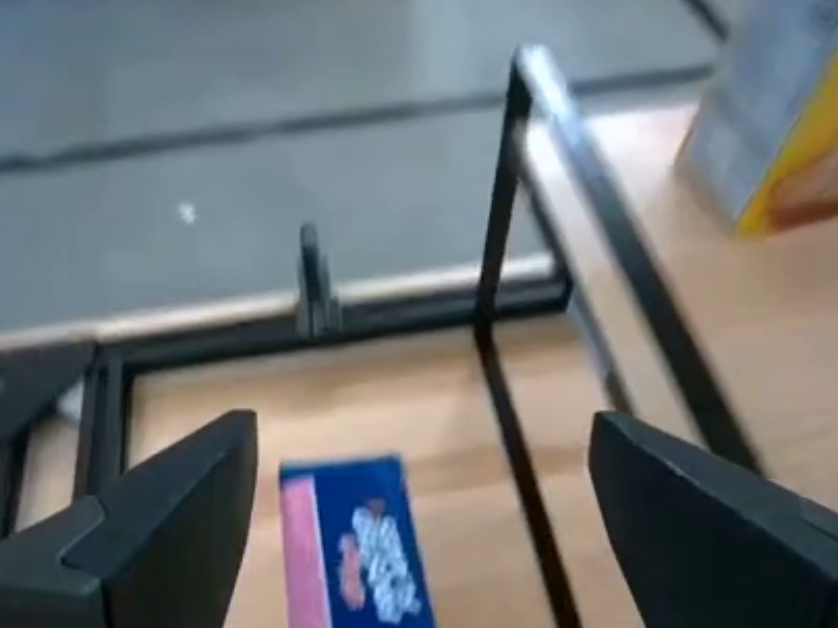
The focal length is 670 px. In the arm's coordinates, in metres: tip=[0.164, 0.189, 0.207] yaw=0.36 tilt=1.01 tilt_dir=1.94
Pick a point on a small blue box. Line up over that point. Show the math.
Small blue box: pixel (366, 568)
Where the gripper would land: (419, 616)
Gap right in the picture ≈ -0.015 m
Gap up in the picture ≈ 0.014 m
Picture right, in the arm's axes = (cos(yaw), sin(yaw)) = (cos(0.36), sin(0.36)) = (0.936, 0.352)
Picture up, in the arm's axes = (-sin(yaw), cos(yaw)) = (-0.352, 0.936)
Move = gap right × picture right + gap up × picture up = -0.015 × (0.936, 0.352) + 0.014 × (-0.352, 0.936) = (-0.019, 0.008) m
Target = tip + move = (0.164, 0.189) + (-0.019, 0.008) = (0.145, 0.197) m
Length of the move = √((-0.019)² + 0.008²) = 0.021 m
Lined up to begin with (within 0.02 m)? 0.021 ≥ 0.02, so no
